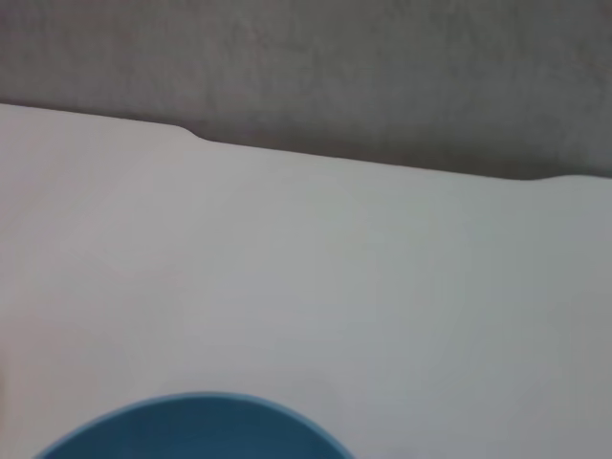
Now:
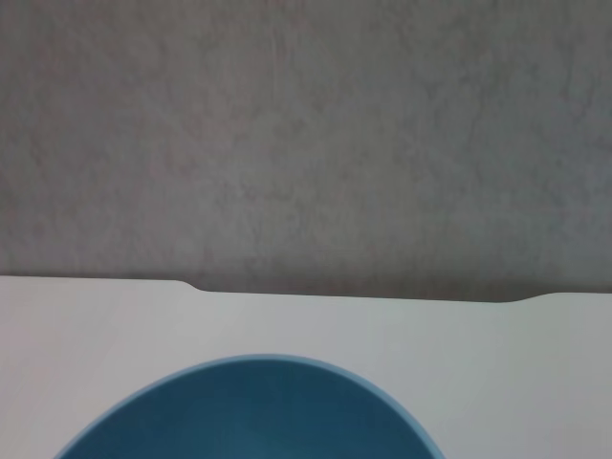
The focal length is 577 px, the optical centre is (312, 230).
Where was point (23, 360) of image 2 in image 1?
[18, 194]
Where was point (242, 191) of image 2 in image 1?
[253, 35]
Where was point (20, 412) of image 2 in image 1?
[18, 247]
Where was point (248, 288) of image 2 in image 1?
[251, 142]
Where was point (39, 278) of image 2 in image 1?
[31, 110]
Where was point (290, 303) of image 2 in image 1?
[295, 163]
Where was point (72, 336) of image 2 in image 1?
[68, 174]
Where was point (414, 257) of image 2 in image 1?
[430, 126]
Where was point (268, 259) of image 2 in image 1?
[275, 114]
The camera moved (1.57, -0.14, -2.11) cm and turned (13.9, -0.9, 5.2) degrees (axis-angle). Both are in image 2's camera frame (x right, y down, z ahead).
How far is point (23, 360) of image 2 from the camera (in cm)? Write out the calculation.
In image 1: (18, 194)
Lens distortion: small
Without the rotation = (18, 194) rotated by (-13.9, 0.9, -5.2) degrees = (28, 362)
Disparity in x = 28 - 23 = 5 px, too small to triangulate
Depth ≈ 55.6 cm
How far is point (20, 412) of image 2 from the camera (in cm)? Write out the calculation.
In image 1: (18, 247)
Lens distortion: small
Without the rotation = (18, 247) rotated by (-13.9, 0.9, -5.2) degrees = (26, 418)
Disparity in x = 26 - 20 = 6 px, too small to triangulate
Depth ≈ 47.0 cm
